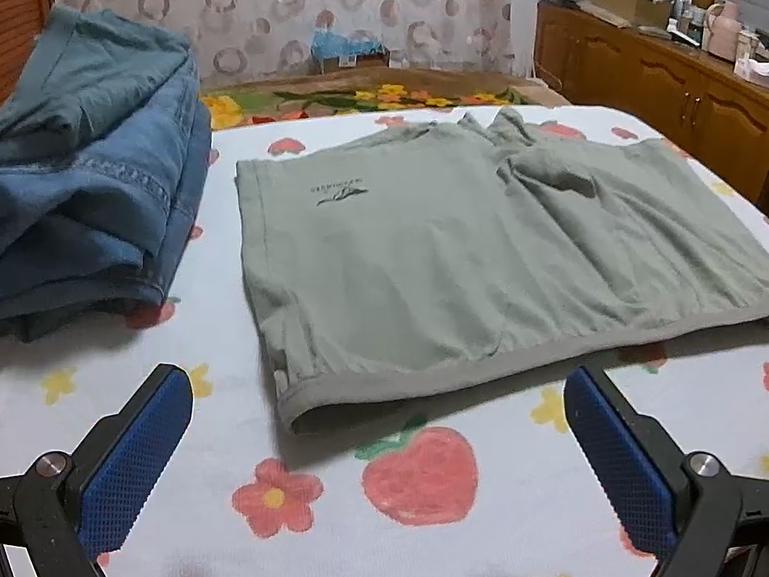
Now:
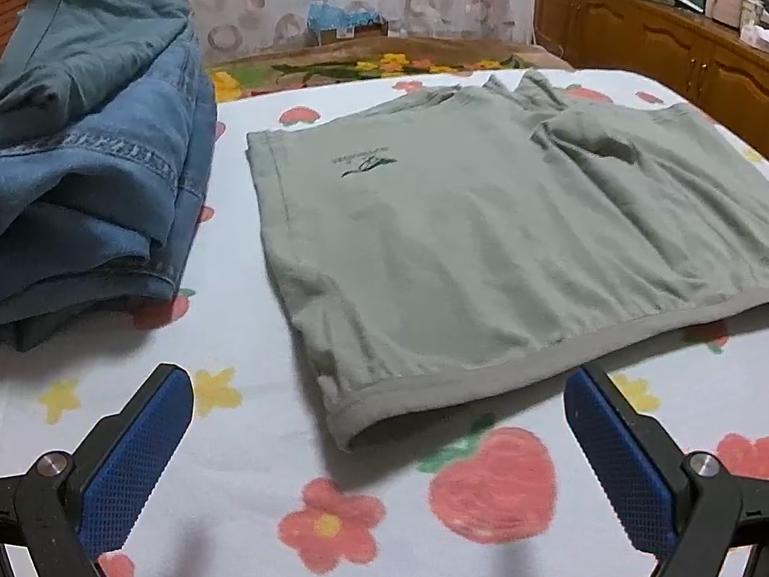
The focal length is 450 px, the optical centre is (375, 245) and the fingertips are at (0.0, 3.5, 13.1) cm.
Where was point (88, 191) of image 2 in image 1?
[93, 207]
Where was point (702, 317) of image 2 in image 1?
[638, 339]
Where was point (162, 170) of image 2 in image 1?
[157, 192]
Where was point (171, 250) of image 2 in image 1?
[161, 262]
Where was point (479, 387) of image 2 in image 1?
[411, 389]
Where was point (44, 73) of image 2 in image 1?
[59, 104]
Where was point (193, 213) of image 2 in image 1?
[183, 231]
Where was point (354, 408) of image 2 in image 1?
[298, 395]
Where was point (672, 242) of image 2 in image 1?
[618, 270]
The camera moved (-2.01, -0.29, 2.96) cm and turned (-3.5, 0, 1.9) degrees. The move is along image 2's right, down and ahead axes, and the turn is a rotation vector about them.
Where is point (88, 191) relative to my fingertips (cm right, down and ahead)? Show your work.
Same point in image 1: (93, 207)
Lens distortion: too large to triangulate
Depth by eye ~ 15.6 cm
Right of the camera ~ -11.8 cm
Down from the camera ~ -2.2 cm
From the fingertips = (right, down, depth) - fingertips = (-11.8, -2.2, 15.6) - (0.0, 3.5, 13.1) = (-11.8, -5.7, 2.5) cm
Would the fingertips close on that exact spot? no
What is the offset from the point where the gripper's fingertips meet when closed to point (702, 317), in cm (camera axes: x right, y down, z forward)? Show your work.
Same point in image 1: (638, 339)
Lens distortion: too large to triangulate
Depth by eye ~ 17.2 cm
Right of the camera ~ 15.7 cm
Down from the camera ~ 3.5 cm
From the fingertips = (right, down, depth) - fingertips = (15.7, 3.5, 17.2) - (0.0, 3.5, 13.1) = (15.7, 0.0, 4.1) cm
Would the fingertips close on that exact spot? no
